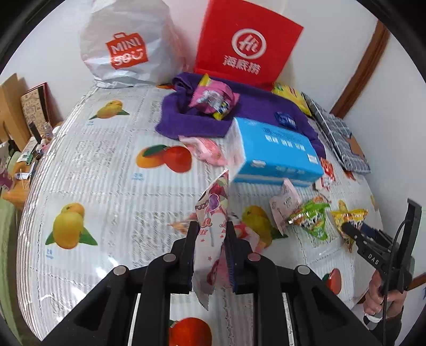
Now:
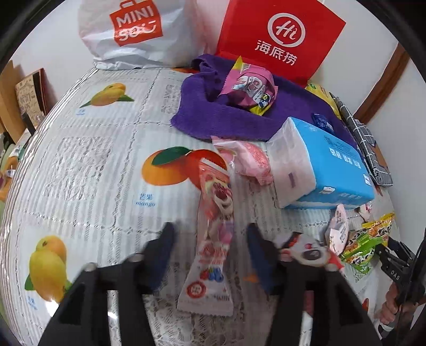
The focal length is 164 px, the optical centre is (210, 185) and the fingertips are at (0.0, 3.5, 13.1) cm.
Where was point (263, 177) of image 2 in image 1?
[214, 160]
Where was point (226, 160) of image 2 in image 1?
[191, 151]
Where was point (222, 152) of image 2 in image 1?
[188, 146]
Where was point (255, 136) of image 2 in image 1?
[214, 134]
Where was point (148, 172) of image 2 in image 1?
[140, 161]
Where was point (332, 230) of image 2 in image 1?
[275, 197]
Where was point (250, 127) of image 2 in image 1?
[207, 128]
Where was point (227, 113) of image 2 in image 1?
[190, 120]
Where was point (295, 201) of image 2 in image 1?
[237, 174]
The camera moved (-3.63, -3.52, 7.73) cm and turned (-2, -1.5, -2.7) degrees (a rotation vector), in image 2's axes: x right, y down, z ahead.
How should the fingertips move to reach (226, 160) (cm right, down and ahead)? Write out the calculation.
Match in image 1: (191, 151)
Lens distortion: small
Corrected for the turn = (191, 151) rotated by (2, 1.5, 2.7) degrees = (197, 144)
Shift in x = 197 - 226 = -29 px
Pixels from centre = 197 - 210 = -13 px
Depth = (focal length · move right - pixels from centre · move ahead) / shift = (164 · (-3.63) - (-13) · 7.73) / (-29) = (-595.32 - (-100.49)) / (-29) = -494.83 / (-29) = 17.1 cm
Right of the camera = (x - centre x) · depth / focal length = (226 - 210) · 17.1 / 164 = 1.7 cm
Down from the camera = (y - centre y) · depth / focal length = (160 - 185) · 17.1 / 164 = -2.6 cm
From the fingertips = (right, down, depth) - fingertips = (1.7, -2.6, 17.1) - (0.0, 3.5, 13.1) = (1.7, -6.1, 4.0) cm
Between the fingers? no
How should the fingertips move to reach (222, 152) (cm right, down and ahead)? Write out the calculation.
Match in image 1: (188, 146)
Lens distortion: small
Corrected for the turn = (188, 146) rotated by (2, 1.5, 2.7) degrees = (194, 139)
Shift in x = 194 - 222 = -28 px
Pixels from centre = 194 - 210 = -16 px
Depth = (focal length · move right - pixels from centre · move ahead) / shift = (164 · (-3.63) - (-16) · 7.73) / (-28) = (-595.32 - (-123.68)) / (-28) = -471.64 / (-28) = 16.8 cm
Right of the camera = (x - centre x) · depth / focal length = (222 - 210) · 16.8 / 164 = 1.2 cm
Down from the camera = (y - centre y) · depth / focal length = (152 - 185) · 16.8 / 164 = -3.4 cm
From the fingertips = (right, down, depth) - fingertips = (1.2, -3.4, 16.8) - (0.0, 3.5, 13.1) = (1.2, -6.9, 3.7) cm
Between the fingers? no
